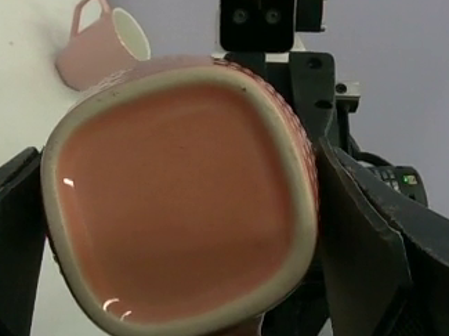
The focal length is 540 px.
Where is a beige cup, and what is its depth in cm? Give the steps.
Position in the image: (112, 44)
Opposite edges: (57, 57), (134, 19)
Apparent span = √((134 - 57)² + (57 - 19)²) = 86 px
Physical span ≈ 11.9 cm
Depth = focal length × physical span / apparent span = 540 × 11.9 / 86 = 74.7 cm
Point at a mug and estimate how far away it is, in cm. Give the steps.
Position in the image: (180, 172)
Opposite edges: (50, 240), (315, 240)
Apparent span = 315 - 50 = 265 px
Physical span ≈ 5.5 cm
Depth = focal length × physical span / apparent span = 540 × 5.5 / 265 = 11.2 cm
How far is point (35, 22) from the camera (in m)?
0.75
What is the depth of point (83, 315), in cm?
57.0
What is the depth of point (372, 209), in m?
0.10
